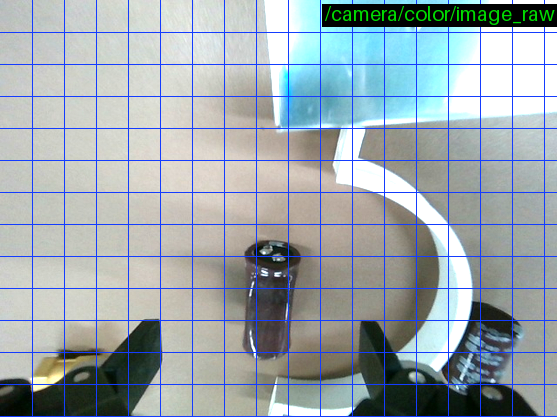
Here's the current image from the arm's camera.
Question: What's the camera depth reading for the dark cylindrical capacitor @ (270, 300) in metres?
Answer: 0.176

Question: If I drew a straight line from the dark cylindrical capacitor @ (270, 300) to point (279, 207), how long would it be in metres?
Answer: 0.050

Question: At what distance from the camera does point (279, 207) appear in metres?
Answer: 0.185

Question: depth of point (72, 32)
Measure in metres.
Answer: 0.156

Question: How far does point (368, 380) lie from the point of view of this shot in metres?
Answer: 0.135

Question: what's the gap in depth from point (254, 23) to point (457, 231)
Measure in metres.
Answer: 0.034

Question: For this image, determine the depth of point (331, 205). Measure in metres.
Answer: 0.183

